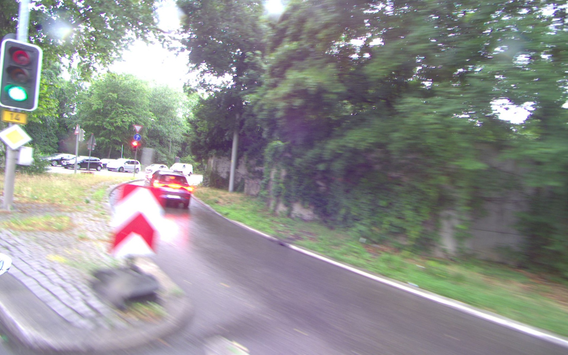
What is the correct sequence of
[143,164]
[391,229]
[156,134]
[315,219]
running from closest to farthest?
[391,229]
[315,219]
[143,164]
[156,134]

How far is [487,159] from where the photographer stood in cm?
828

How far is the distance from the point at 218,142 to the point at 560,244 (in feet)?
72.9

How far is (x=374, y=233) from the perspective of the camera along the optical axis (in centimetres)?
851

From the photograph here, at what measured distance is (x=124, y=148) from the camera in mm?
55602

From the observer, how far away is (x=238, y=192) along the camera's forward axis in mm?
21591

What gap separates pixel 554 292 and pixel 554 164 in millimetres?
2624

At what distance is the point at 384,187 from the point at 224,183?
661 inches

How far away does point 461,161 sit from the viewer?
6.26 metres

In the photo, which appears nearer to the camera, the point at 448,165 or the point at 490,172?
the point at 490,172

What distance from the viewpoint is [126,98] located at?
5264 cm

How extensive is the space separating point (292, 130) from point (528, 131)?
615cm

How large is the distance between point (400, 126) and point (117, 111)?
56.1 m

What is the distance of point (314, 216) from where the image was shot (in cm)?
1192

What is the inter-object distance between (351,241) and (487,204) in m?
4.16

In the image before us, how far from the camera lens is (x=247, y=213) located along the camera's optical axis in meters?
12.6

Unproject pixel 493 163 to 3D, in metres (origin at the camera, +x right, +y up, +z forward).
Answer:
(6.10, 0.62, 8.56)

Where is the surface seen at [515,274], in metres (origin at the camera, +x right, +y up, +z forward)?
(5.41, -2.02, 6.88)

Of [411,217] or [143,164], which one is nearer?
[411,217]

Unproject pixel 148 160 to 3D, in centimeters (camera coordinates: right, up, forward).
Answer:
(-2815, 491, 6023)

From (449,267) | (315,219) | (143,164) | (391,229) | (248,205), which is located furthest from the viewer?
(143,164)

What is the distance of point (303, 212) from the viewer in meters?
12.1

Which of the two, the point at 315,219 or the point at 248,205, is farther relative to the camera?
the point at 248,205
